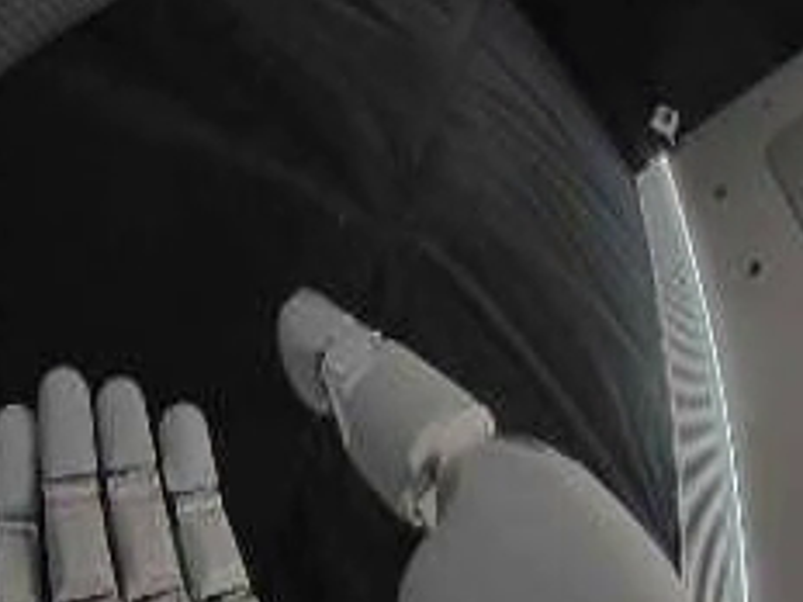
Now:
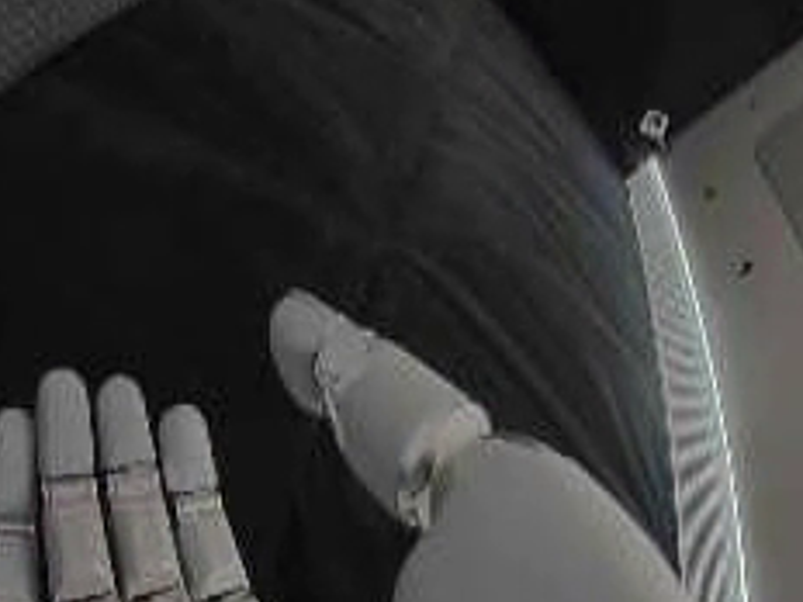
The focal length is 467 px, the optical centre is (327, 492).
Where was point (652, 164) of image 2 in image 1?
[662, 160]
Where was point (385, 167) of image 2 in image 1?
[395, 155]
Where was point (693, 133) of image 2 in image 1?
[704, 131]
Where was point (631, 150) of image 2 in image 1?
[642, 146]
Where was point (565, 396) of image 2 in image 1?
[571, 390]
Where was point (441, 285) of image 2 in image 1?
[449, 275]
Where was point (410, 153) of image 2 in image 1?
[420, 142]
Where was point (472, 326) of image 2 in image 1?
[479, 317]
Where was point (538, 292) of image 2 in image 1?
[545, 285]
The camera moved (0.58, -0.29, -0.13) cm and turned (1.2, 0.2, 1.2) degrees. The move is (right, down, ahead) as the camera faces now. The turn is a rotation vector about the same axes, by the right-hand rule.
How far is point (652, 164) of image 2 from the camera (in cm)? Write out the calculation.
Match in image 1: (662, 160)
Lens distortion: too large to triangulate
Depth by eye ≈ 230.0 cm
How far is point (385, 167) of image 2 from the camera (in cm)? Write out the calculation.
Match in image 1: (395, 155)
Lens distortion: too large to triangulate
Depth by eye ≈ 101.5 cm
